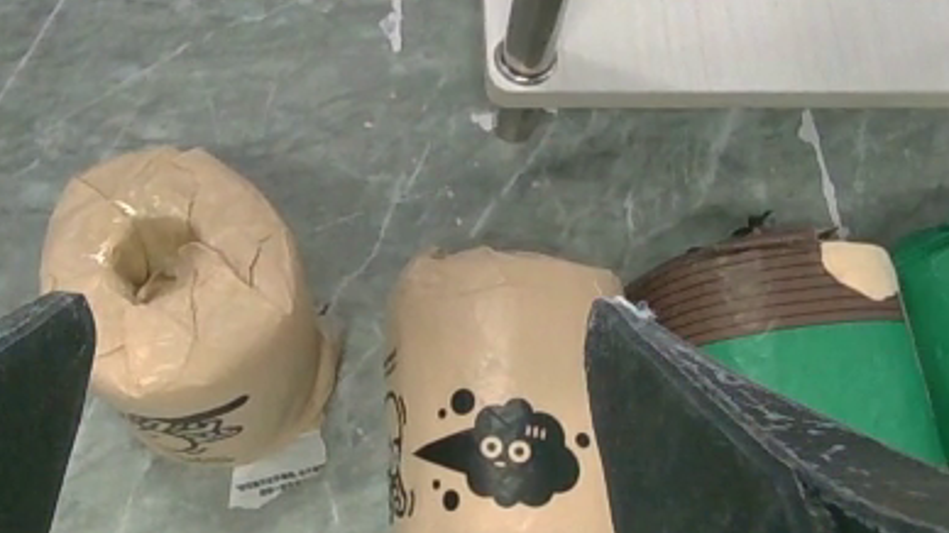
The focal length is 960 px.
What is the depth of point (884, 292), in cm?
38.1
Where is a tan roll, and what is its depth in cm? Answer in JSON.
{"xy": [216, 358], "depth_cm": 35.6}
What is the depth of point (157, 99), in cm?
53.4
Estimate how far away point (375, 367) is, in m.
0.470
